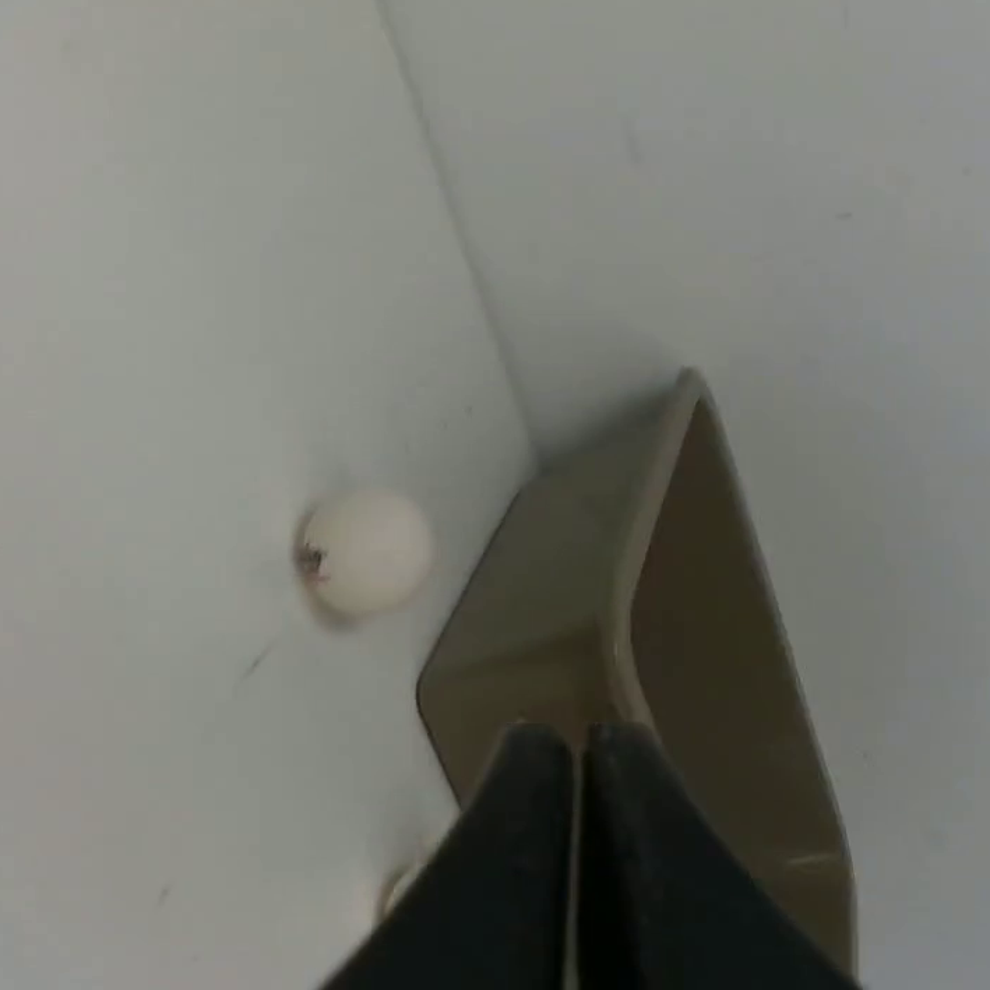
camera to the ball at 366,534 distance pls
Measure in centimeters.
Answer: About 37.5 centimeters from the camera.
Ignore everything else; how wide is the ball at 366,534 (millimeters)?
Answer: Probably around 41 millimeters.
